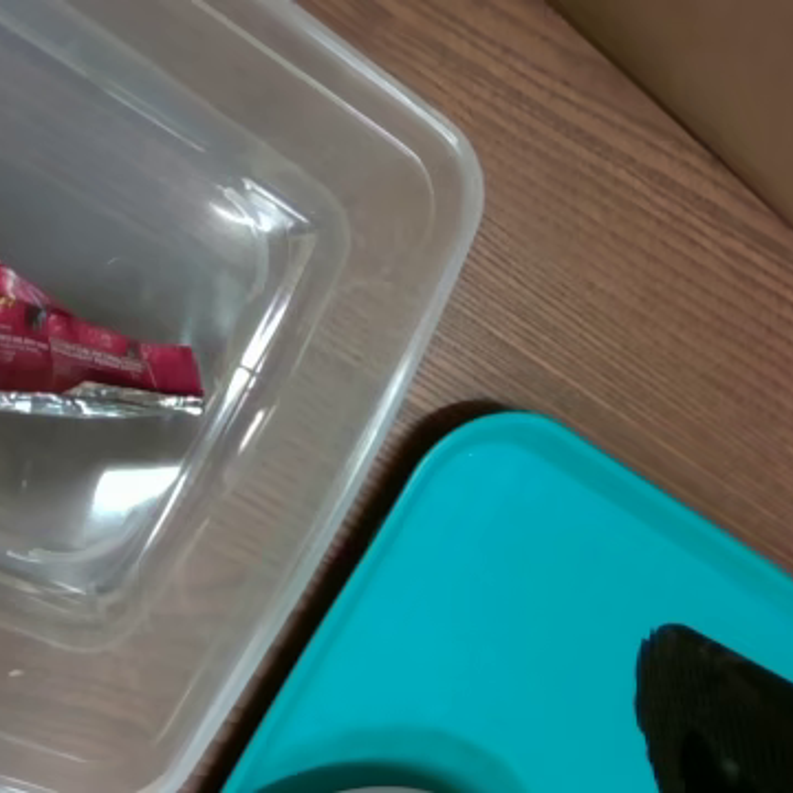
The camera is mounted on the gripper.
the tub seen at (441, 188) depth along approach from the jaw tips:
4.2 inches.
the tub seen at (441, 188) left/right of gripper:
Right.
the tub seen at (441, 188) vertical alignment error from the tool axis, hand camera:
1.6 inches up.
